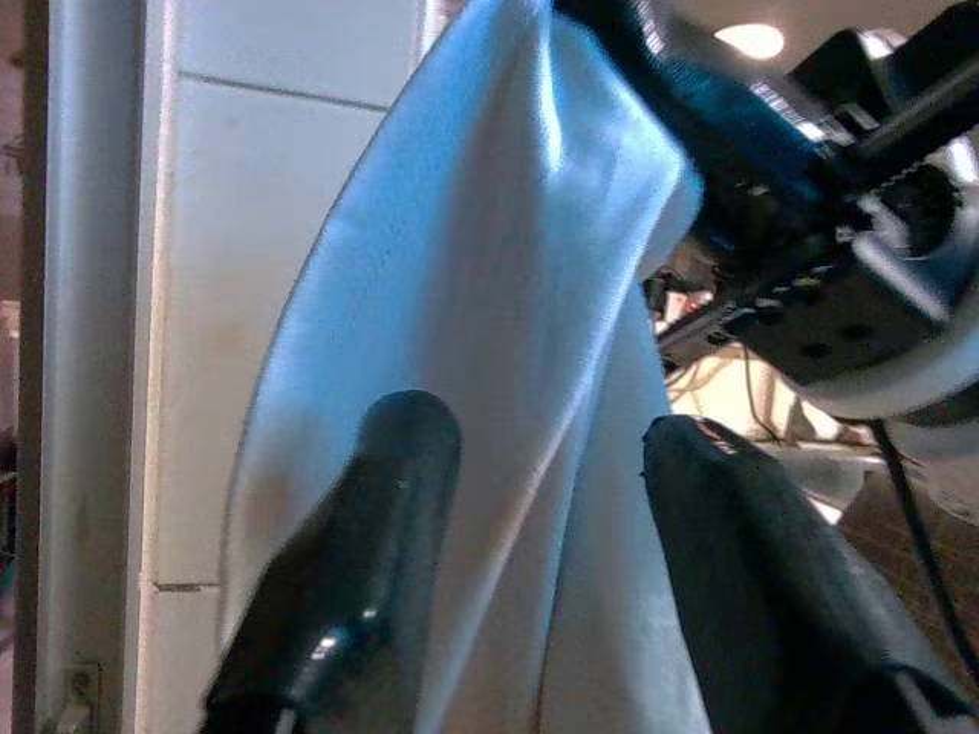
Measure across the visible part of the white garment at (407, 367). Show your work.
Actual size ≈ 8.2 cm
Edge pixels: (265, 367), (660, 367)
Size in the image = 660 - 265 = 395 px
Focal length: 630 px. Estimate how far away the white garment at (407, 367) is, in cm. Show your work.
Depth = focal length · actual size / size in the image = 630 · 8.2 / 395 = 13.1 cm
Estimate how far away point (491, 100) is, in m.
0.125
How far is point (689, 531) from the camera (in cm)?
8.2
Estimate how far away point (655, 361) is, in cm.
12.2
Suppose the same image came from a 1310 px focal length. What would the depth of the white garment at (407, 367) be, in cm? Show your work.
Depth = focal length · actual size / size in the image = 1310 · 8.2 / 395 = 27.2 cm
